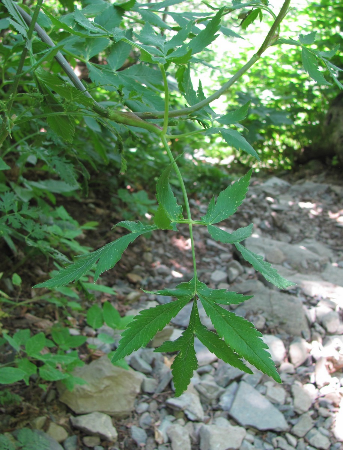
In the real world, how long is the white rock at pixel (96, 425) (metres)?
0.099
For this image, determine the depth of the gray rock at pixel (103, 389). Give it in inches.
52.3
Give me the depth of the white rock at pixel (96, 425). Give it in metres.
1.248
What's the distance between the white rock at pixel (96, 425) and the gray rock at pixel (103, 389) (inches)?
3.8
